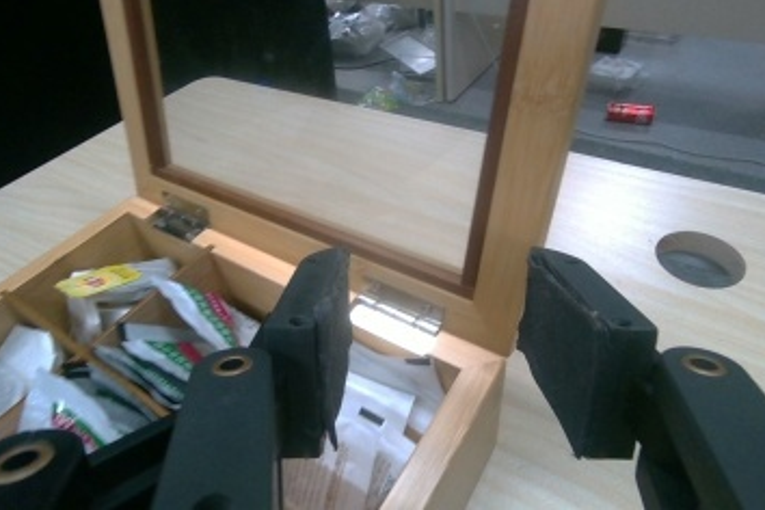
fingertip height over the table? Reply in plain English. I'd estimate 14.2 centimetres.
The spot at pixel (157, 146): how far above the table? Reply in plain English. It's 10.1 centimetres up.
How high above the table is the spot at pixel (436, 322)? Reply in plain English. It's 7.6 centimetres up.
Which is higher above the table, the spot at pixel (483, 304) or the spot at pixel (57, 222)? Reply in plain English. It's the spot at pixel (483, 304).
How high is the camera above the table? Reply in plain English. It's 22.6 centimetres up.
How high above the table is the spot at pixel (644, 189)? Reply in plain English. Its height is 0.0 centimetres.
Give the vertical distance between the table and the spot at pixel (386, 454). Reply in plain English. It's 4.9 centimetres up.
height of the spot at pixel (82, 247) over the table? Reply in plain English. It's 7.2 centimetres up.
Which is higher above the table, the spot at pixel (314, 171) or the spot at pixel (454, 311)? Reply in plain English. It's the spot at pixel (314, 171).
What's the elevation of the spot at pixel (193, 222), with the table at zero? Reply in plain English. It's 7.4 centimetres up.
